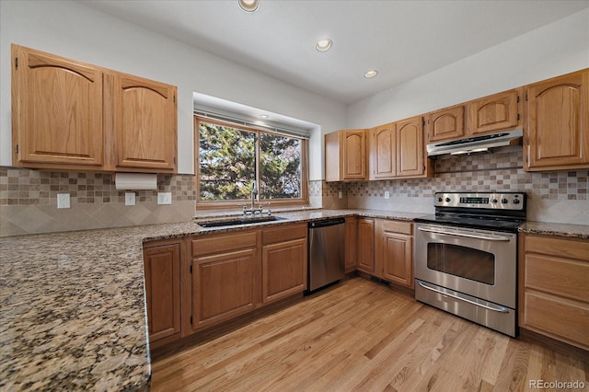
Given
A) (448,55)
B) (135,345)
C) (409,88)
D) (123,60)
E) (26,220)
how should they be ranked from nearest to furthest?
(135,345) < (26,220) < (123,60) < (448,55) < (409,88)

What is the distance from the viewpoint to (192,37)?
7.19ft

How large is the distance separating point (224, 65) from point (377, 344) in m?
3.06

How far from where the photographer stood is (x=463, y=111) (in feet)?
7.85

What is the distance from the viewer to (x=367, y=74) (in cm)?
293

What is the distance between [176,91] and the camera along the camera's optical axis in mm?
2010

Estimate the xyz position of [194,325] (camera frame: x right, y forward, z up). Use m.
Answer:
(-0.79, 1.81, -1.02)

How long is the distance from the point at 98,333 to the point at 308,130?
3544 millimetres

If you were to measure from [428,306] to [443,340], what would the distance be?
1.82ft

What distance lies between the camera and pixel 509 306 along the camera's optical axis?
1.86 m

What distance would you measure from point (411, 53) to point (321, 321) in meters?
2.91

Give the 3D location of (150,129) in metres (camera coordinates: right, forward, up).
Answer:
(-1.18, 1.87, 0.54)

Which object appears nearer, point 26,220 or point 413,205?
point 26,220

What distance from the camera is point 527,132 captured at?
2.00 meters

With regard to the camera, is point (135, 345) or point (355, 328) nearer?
point (135, 345)

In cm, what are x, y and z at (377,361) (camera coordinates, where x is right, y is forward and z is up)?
(59, 162, -117)

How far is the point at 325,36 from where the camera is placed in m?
2.19

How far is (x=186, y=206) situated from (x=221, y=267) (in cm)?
78

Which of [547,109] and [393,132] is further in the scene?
[393,132]

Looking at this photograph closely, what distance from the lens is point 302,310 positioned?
2.29m

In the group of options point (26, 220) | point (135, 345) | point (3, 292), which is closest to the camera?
point (135, 345)

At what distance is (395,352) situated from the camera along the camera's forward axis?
5.56 ft

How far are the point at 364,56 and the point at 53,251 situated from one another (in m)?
3.03
